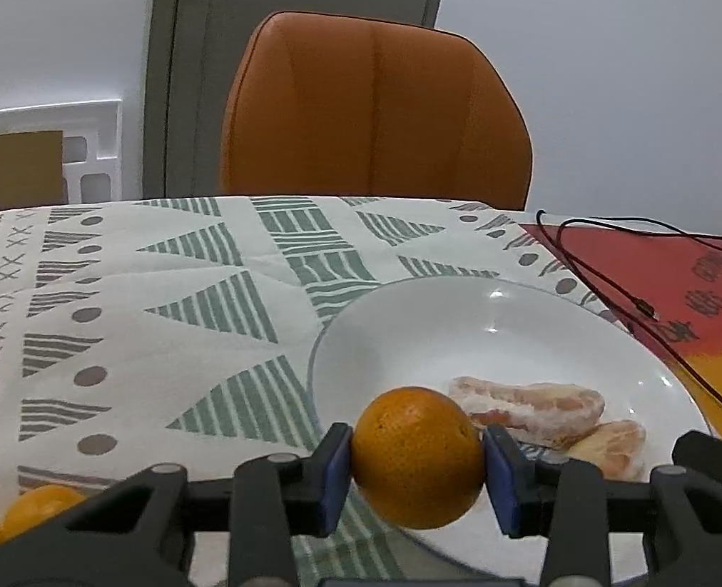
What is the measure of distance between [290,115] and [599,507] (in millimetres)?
625

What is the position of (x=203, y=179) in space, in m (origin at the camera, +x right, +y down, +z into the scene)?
(-0.504, -0.360, 1.614)

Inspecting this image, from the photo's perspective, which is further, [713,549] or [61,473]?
[61,473]

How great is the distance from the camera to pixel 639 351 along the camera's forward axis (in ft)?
0.93

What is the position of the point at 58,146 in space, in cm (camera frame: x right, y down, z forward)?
(-90.3, -43.4, 134.6)

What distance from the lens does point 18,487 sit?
0.591ft

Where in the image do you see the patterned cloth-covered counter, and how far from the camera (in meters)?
(69, 298), 0.293 meters

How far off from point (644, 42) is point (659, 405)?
35.04 inches

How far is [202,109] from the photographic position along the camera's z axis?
1.50 meters

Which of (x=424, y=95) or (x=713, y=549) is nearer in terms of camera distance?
(x=713, y=549)

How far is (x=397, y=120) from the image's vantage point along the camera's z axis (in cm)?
74.4

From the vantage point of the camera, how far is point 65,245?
1.153 feet

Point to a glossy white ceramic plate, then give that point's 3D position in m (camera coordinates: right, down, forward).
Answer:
[426,319], at (0.037, 0.015, 0.295)

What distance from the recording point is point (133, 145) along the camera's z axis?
1477mm

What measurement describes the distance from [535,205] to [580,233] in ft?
2.31

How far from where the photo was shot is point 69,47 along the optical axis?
1252 mm

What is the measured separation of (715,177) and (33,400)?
95.9 cm

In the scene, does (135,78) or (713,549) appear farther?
(135,78)

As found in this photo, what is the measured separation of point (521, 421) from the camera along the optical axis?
0.799 ft
